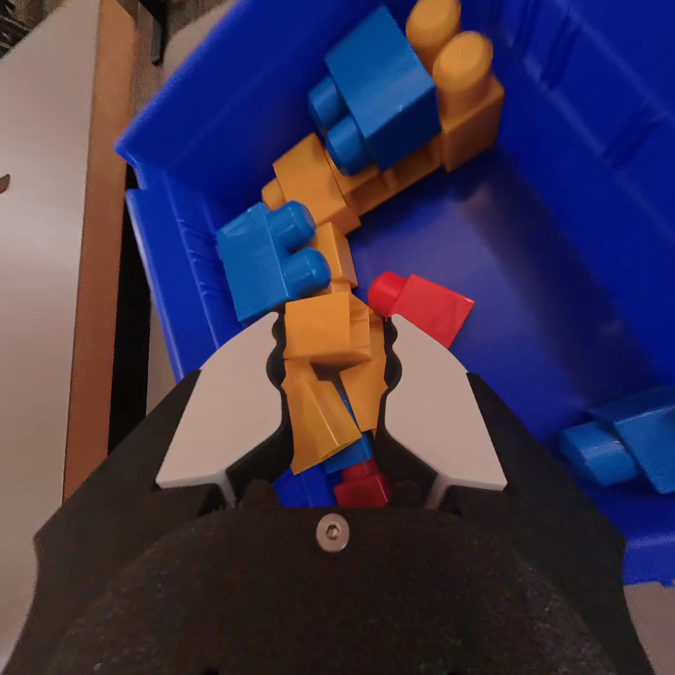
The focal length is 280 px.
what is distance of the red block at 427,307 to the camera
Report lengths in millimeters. Roughly 162 mm
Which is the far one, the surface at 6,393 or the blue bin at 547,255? The surface at 6,393
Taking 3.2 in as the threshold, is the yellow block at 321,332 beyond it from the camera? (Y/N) Y
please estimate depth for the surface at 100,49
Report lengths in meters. Roughly 0.263 m
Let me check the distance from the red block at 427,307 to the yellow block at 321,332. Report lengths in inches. Roughly 2.5 in
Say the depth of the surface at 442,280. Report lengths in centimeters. Roughly 18.6 cm
